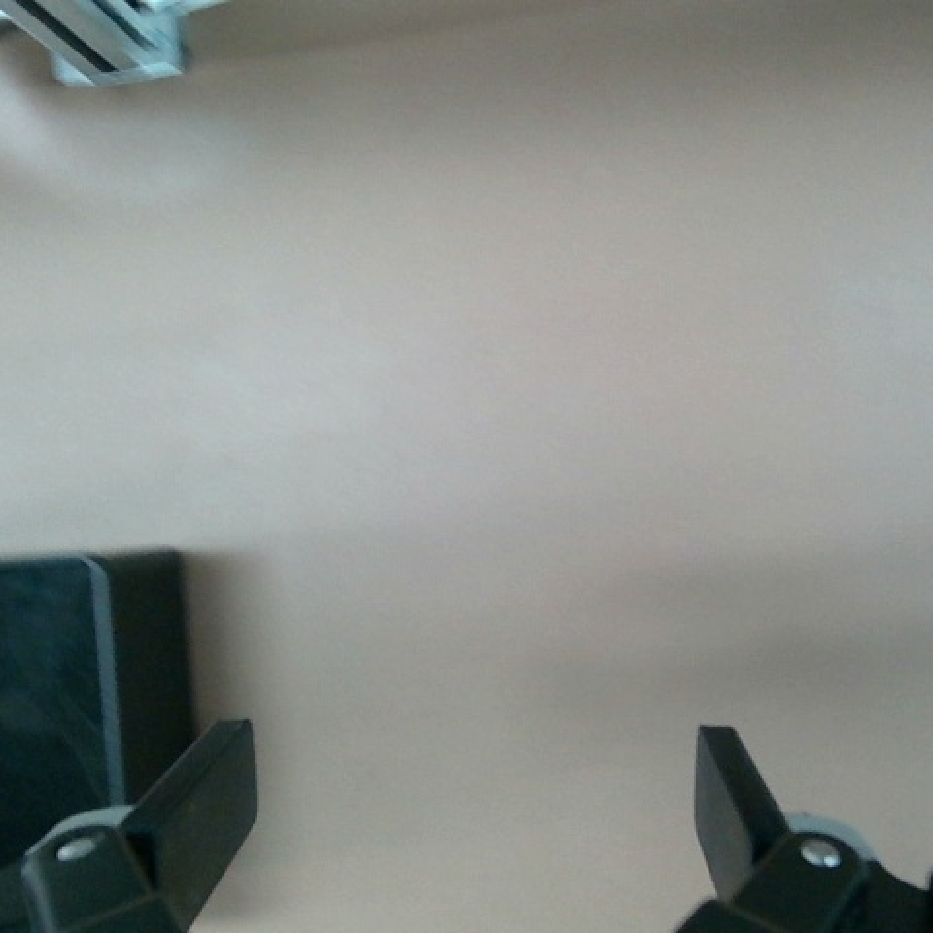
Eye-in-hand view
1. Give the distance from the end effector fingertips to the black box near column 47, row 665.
42.0 cm, roughly.
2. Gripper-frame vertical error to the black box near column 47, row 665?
Shift 9.6 cm down.
